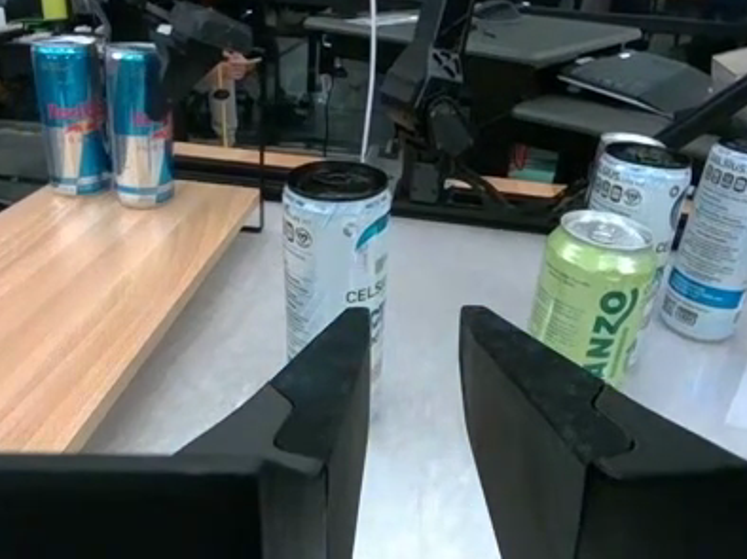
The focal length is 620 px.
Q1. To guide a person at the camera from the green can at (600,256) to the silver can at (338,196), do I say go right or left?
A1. Left.

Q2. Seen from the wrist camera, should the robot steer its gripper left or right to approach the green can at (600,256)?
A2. Right.

